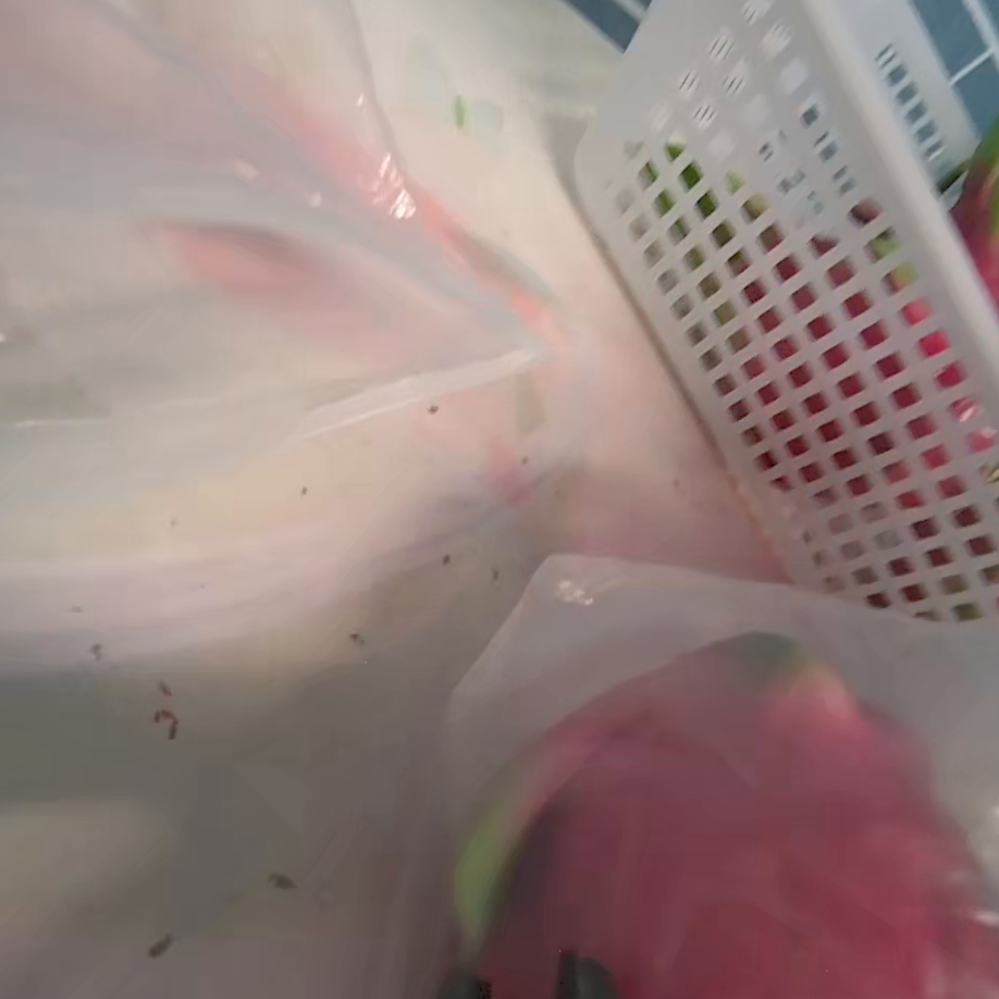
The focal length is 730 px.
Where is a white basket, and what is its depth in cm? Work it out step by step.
Location: (781, 124)
Edge pixels: (687, 391), (959, 240)
Size in pixels = sqrt((959 - 687)^2 + (391 - 240)^2) = 311 px
Actual size: about 10.3 cm
Distance from the camera = focal length * actual size / size in pixels = 730 * 10.3 / 311 = 24.2 cm
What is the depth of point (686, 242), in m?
0.261
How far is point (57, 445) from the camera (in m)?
0.127
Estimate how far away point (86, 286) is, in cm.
13.9
